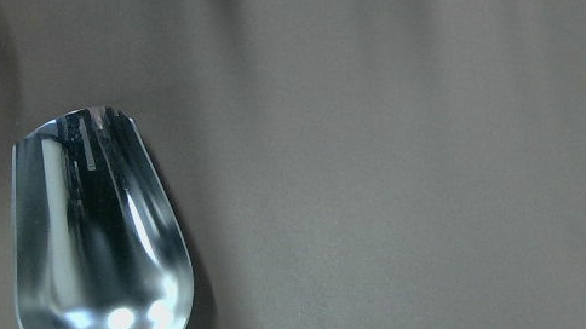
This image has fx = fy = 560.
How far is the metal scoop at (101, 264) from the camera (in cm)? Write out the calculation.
True span: about 9.3 cm
Edges: (15, 268), (188, 261)
Span in the image = sqrt((188 - 15)^2 + (268 - 261)^2) = 173 px
Depth = focal length * true span / span in the image = 560 * 9.3 / 173 = 30.1 cm
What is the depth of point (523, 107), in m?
0.319
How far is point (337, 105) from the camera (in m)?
0.322
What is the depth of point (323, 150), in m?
0.325
